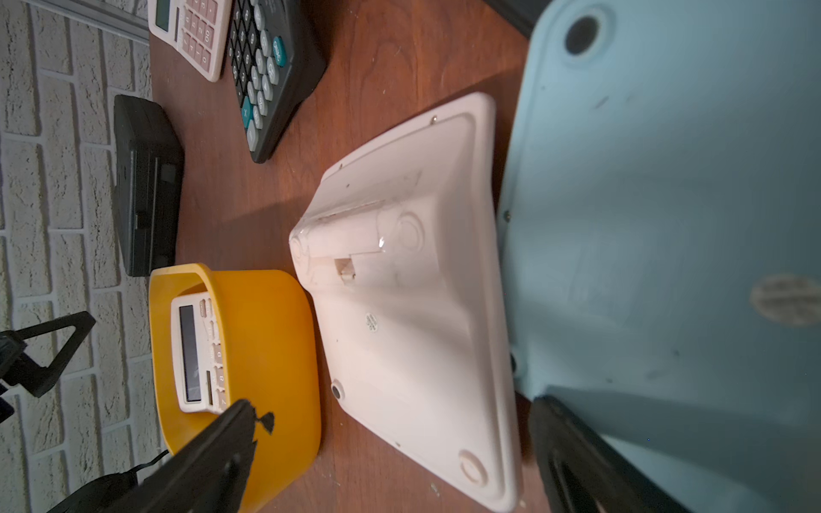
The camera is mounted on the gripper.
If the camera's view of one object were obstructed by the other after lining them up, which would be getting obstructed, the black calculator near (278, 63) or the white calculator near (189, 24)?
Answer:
The white calculator
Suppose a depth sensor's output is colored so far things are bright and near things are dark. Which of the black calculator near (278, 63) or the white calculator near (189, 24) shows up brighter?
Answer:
The white calculator
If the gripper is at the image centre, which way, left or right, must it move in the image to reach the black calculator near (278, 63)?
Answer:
Left
